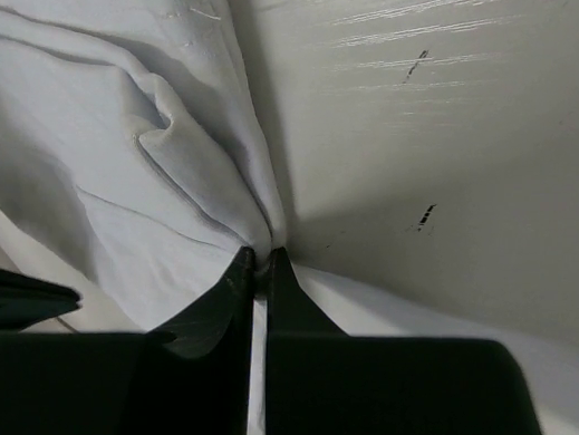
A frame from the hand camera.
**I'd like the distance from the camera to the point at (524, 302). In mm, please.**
Around 96 millimeters

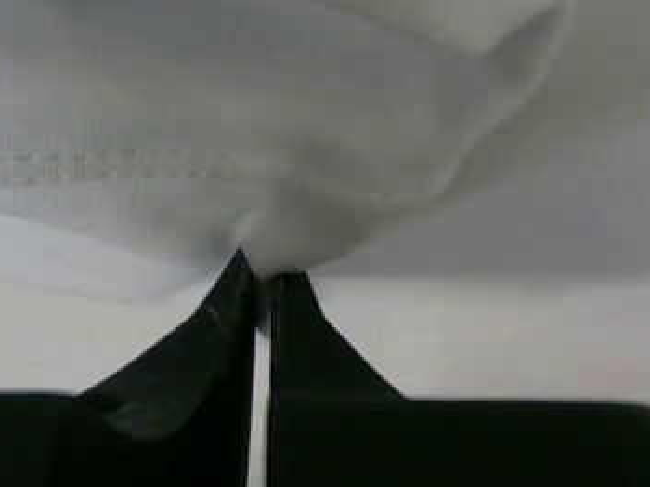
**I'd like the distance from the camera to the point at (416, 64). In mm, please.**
Around 105 millimeters

